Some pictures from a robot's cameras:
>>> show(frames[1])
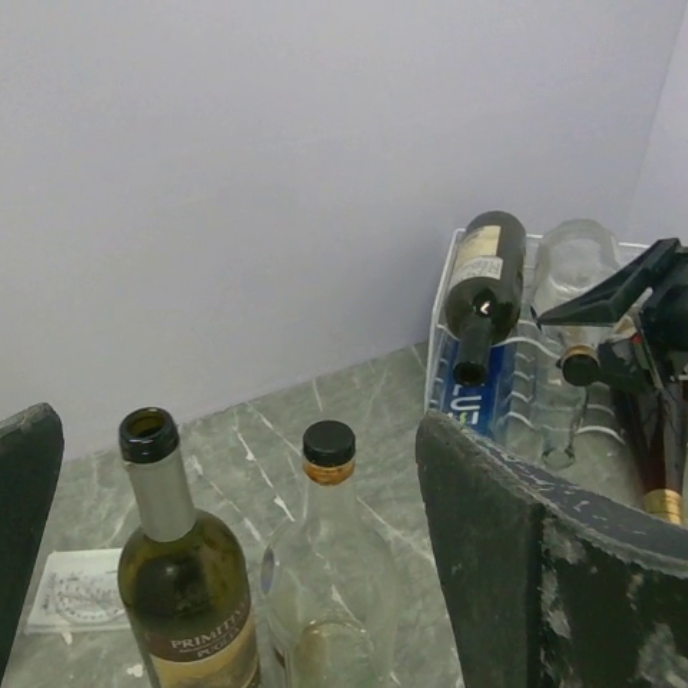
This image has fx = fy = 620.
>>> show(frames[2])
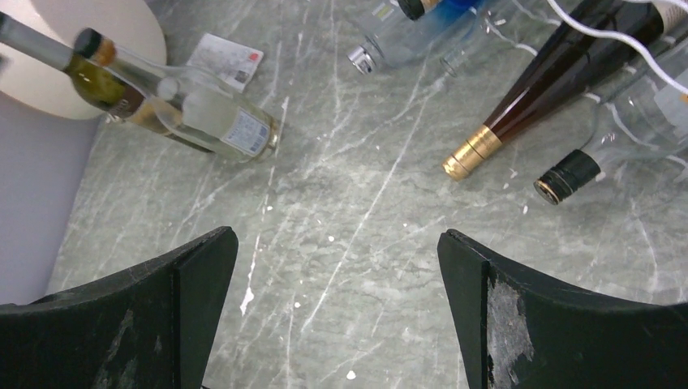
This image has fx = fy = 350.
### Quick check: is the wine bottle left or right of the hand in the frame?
right

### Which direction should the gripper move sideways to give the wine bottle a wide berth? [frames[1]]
right

